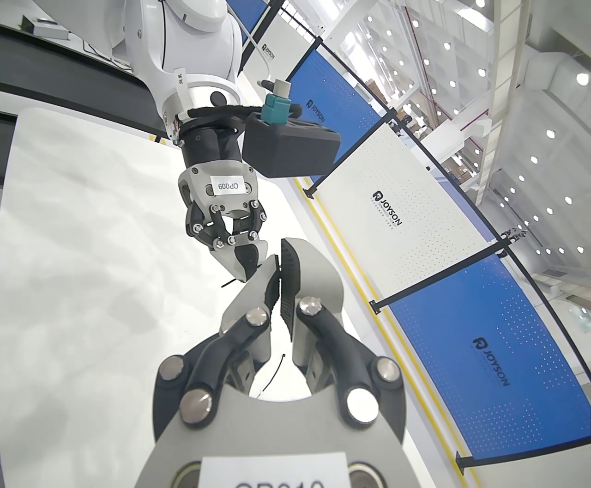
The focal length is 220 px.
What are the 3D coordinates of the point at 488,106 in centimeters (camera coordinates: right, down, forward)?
(390.6, -267.7, 387.4)

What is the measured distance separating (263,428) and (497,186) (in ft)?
26.50

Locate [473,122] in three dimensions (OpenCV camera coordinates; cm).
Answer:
(375.5, -246.0, 410.1)

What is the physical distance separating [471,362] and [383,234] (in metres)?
1.25

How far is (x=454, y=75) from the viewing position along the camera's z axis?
4.33 metres

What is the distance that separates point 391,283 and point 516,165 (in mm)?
6103

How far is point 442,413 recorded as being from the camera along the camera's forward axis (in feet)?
5.73

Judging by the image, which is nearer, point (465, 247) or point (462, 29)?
point (465, 247)

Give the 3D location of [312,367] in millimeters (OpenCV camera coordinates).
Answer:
(10, 46, 85)

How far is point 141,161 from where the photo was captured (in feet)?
1.31

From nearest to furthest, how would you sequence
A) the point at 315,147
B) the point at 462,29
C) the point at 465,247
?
the point at 315,147 → the point at 465,247 → the point at 462,29

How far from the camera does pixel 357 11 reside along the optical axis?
3.85 m

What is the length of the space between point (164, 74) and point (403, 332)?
2.35 m

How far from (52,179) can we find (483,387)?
99.08 inches

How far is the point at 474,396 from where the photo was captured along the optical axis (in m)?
1.62

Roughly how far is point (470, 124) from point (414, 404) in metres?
5.01

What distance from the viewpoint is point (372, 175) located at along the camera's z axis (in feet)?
4.97

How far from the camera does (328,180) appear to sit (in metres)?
1.69

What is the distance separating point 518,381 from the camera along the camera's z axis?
4.764 feet

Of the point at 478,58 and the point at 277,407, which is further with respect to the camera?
the point at 478,58

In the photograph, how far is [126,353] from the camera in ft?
0.78

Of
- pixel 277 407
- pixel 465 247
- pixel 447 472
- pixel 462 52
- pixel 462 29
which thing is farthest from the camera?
pixel 462 52

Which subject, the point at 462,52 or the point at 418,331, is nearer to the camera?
the point at 418,331
